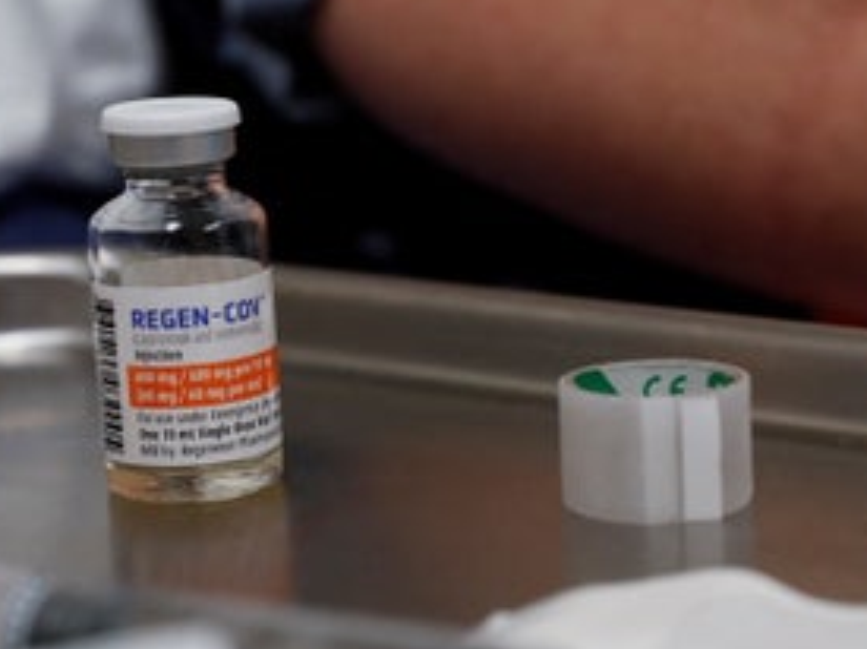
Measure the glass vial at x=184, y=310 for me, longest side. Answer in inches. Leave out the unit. 2.1
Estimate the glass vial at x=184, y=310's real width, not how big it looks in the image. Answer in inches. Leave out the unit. 0.9
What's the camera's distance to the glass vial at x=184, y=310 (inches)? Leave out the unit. 19.3
